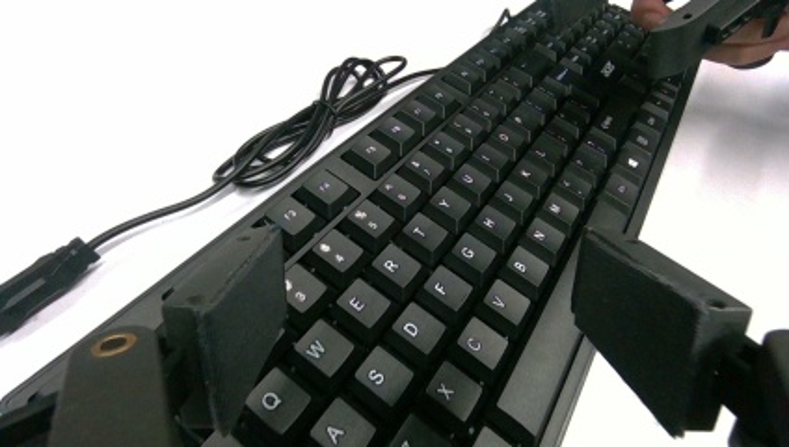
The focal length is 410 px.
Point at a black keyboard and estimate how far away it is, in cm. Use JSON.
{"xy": [434, 354], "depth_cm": 12.8}
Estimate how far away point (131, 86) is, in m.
0.206
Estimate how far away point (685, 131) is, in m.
0.259
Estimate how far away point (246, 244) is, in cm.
8.4
